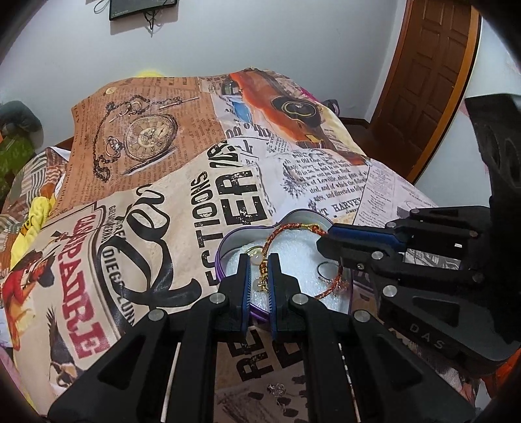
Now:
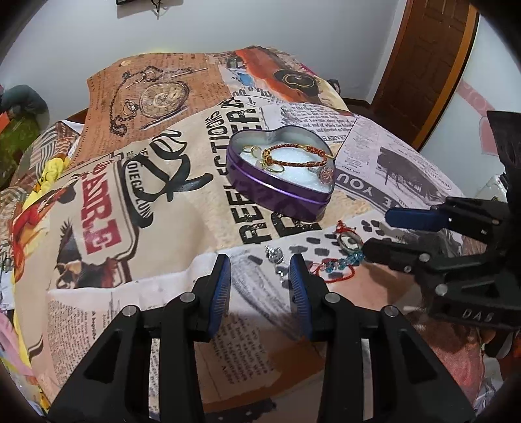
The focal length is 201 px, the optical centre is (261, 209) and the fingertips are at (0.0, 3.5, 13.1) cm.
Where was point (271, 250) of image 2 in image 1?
[272, 387]
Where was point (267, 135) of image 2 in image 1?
[267, 232]
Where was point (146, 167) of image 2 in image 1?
[124, 252]
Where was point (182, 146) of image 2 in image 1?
[165, 222]
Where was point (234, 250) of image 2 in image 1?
[232, 389]
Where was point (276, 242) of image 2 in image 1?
[279, 374]
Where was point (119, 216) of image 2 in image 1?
[102, 319]
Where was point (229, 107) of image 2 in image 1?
[220, 164]
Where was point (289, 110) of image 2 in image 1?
[293, 167]
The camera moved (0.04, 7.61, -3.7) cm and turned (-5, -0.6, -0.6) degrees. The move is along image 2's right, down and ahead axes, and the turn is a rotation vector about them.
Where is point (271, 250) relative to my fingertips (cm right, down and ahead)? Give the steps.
Same point in image 1: (272, 387)
Lens distortion: too large to triangulate
Depth ~ 14.0 cm
Right of the camera = (x - centre x) * depth / focal length = (271 - 261) * 14.0 / 201 = 0.7 cm
Down from the camera = (y - centre y) * depth / focal length = (250 - 209) * 14.0 / 201 = 2.9 cm
From the fingertips = (right, down, depth) - fingertips = (0.7, 2.9, 14.0) - (0.0, 3.5, 13.1) = (0.7, -0.6, 0.9) cm
Between the fingers? maybe
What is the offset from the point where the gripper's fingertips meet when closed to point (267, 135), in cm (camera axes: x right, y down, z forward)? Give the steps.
Same point in image 1: (267, 232)
Lens distortion: small
Without the rotation = (267, 232) rotated by (5, 0.6, 0.6) degrees = (269, 214)
Shift in y = 214 - 135 = 79 px
Pixels from centre = 214 - 209 = 5 px
Depth = (focal length * move down - pixels from centre * move ahead) / shift = (201 * 7.61 - 5 * (-3.7)) / 79 = (1529.61 - (-18.5)) / 79 = 1548.11 / 79 = 19.6 cm
Right of the camera ~ 0.6 cm
Down from the camera ~ -7.7 cm
From the fingertips = (right, down, depth) - fingertips = (0.6, -7.7, 19.6) - (0.0, 3.5, 13.1) = (0.6, -11.2, 6.5) cm
Between the fingers? no
